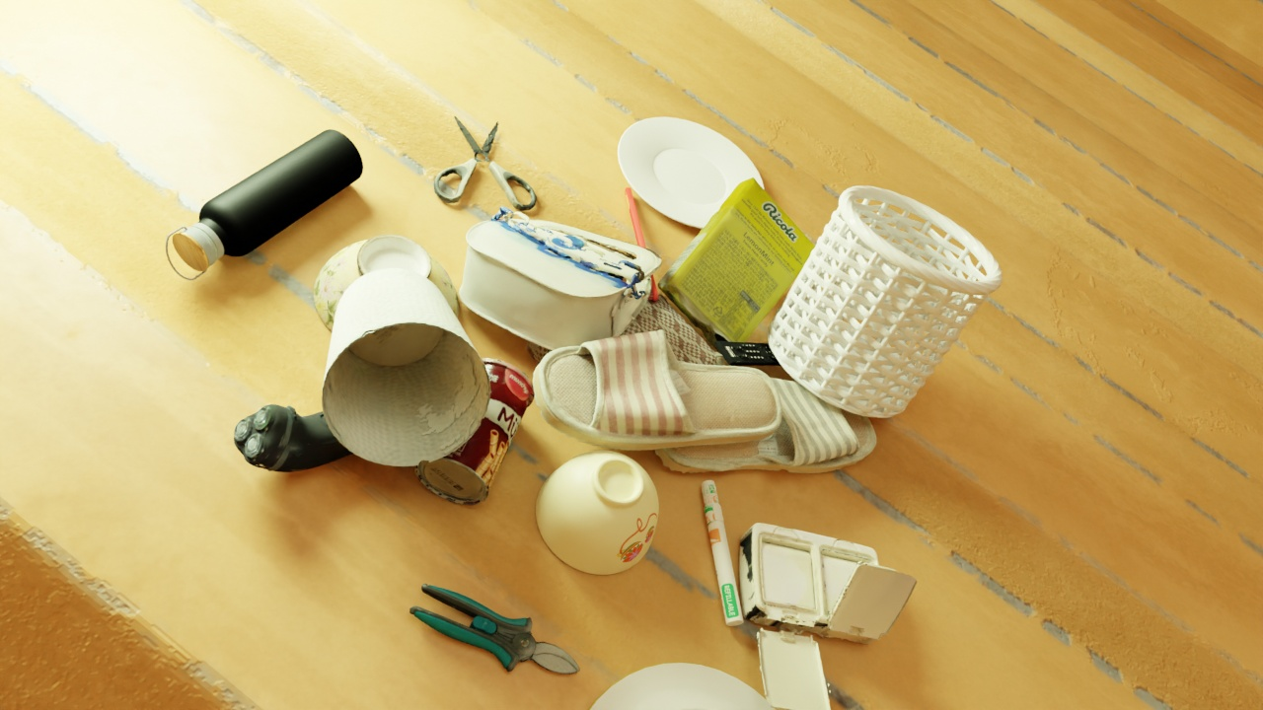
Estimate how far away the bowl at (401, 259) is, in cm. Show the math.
Edges: (313, 297), (452, 281)
Physical span ≈ 14.0 cm
Span in the image = √((452 - 313)² + (297 - 281)²) = 140 px
Focal length ≈ 910 px
Distance from the camera = focal length · physical span / span in the image = 910 · 14.0 / 140 = 91.0 cm
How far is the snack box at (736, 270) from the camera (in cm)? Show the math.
Edges: (782, 211), (694, 319)
Physical span ≈ 16.2 cm
Span in the image = √((782 - 694)² + (319 - 211)²) = 139 px
Distance from the camera = focal length · physical span / span in the image = 910 · 16.2 / 139 = 106.1 cm
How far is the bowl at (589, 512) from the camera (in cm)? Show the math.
Edges: (597, 451), (597, 575)
Physical span ≈ 11.4 cm
Span in the image = 575 - 451 = 124 px
Distance from the camera = focal length · physical span / span in the image = 910 · 11.4 / 124 = 83.7 cm
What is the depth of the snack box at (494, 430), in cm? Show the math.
Edges: (521, 372), (442, 498)
Physical span ≈ 13.7 cm
Span in the image = √((521 - 442)² + (498 - 372)²) = 149 px
Distance from the camera = focal length · physical span / span in the image = 910 · 13.7 / 149 = 83.7 cm
